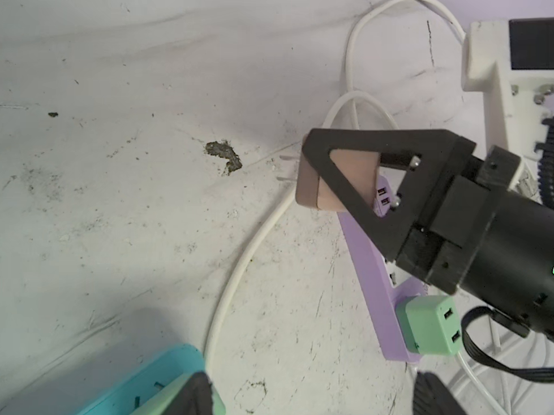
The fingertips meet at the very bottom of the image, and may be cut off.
Input: In order to align with the purple socket strip, should the arm translate left or right?
1: right 2: left
Output: 1
Input: Along the line the hand is pointing, how far ahead of the fingertips does the purple socket strip lie?
1: 46 mm 2: 97 mm 3: 203 mm
Output: 3
